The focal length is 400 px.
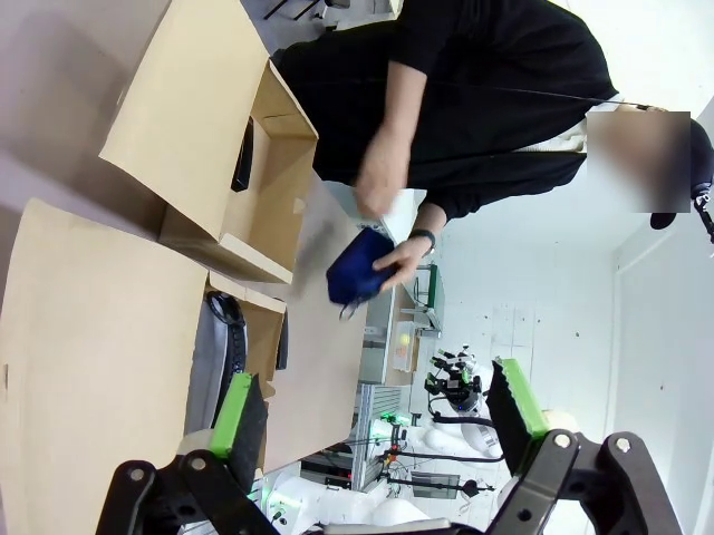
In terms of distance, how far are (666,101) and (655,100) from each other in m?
0.08

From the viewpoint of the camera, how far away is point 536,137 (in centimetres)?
69.1

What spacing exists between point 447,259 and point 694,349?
2.68 meters

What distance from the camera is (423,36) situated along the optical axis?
571mm

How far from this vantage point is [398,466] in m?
2.71

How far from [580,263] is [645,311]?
105.4cm

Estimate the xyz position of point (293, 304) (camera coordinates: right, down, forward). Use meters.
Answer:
(-0.120, 0.060, 0.764)

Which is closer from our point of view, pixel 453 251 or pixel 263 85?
pixel 263 85

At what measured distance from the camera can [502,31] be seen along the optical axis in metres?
0.56

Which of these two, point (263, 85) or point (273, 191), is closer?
point (263, 85)

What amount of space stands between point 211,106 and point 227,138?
0.146 feet

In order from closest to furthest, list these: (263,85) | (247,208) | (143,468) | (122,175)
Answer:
(143,468) < (122,175) < (263,85) < (247,208)

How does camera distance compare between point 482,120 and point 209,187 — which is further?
point 482,120

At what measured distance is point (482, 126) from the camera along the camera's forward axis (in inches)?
27.34

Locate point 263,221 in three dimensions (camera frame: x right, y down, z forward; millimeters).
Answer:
(-140, -79, 598)

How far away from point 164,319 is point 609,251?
4300 mm

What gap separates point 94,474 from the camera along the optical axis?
0.23 m

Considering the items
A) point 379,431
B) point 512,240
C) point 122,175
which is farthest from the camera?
point 512,240

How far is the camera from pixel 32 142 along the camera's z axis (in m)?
0.25

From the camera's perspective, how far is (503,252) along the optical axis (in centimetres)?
404.1

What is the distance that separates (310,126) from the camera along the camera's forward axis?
58.9 centimetres

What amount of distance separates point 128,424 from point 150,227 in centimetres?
21.5

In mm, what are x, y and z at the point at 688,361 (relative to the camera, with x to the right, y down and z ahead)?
(2189, 582, 1976)
